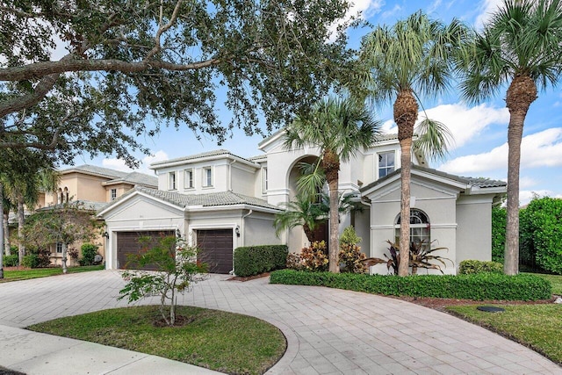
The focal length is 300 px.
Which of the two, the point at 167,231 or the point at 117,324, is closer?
the point at 117,324

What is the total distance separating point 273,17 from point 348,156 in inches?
253

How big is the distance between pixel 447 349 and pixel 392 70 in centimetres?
777

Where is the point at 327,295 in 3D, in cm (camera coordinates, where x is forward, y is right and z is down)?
(944, 149, 342)

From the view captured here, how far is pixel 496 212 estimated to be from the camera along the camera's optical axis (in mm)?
14938

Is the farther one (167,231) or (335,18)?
(167,231)

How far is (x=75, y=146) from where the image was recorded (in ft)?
30.7

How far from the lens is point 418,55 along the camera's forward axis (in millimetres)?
8781

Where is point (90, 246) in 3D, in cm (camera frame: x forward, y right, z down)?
(2208, -1408, 436)

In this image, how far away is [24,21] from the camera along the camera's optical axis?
6879 millimetres

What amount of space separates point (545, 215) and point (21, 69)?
62.3 ft

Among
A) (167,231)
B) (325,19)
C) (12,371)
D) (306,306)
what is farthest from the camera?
(167,231)

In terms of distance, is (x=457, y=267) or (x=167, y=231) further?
(x=167, y=231)

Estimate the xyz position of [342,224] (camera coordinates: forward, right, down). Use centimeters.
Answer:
(1656, 339, 205)

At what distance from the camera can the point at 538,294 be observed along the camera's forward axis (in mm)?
8344

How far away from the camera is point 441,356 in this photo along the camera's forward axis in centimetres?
488

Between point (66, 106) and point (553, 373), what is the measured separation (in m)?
12.8

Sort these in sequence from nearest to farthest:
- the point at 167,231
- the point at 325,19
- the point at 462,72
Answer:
the point at 325,19, the point at 462,72, the point at 167,231

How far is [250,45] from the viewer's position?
19.5ft

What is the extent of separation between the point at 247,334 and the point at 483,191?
11.5 m

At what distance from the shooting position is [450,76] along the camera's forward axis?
10.1 meters

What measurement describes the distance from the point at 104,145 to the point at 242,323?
7.08m

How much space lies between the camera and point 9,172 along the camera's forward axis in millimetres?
9969
